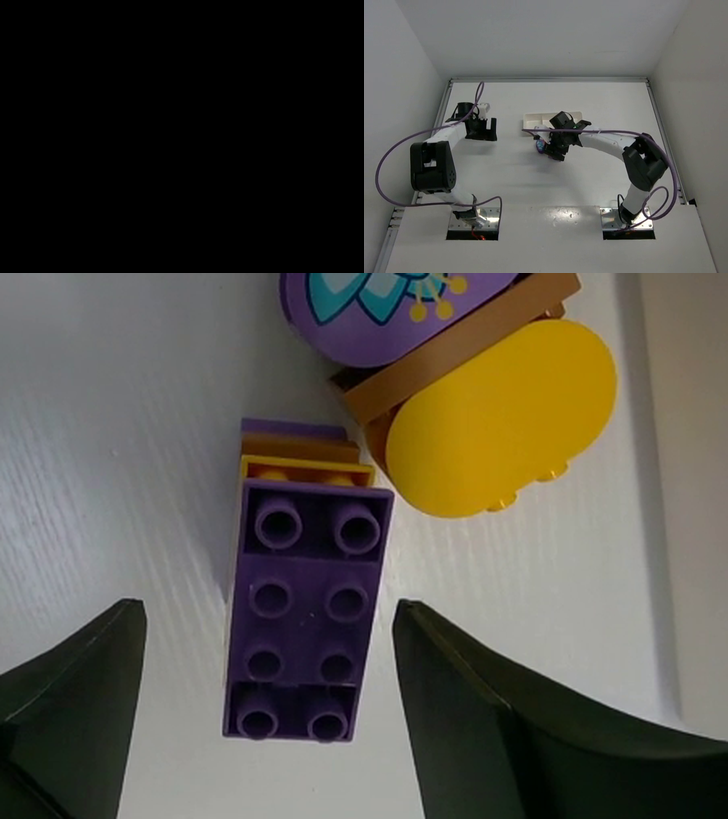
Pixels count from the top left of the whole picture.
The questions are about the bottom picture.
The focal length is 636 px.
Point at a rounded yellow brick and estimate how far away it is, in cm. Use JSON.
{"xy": [501, 421], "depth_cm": 16.2}
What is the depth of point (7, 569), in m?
0.20
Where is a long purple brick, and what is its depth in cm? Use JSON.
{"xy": [307, 565], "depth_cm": 13.2}
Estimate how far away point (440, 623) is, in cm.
12.6
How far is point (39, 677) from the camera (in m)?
0.10
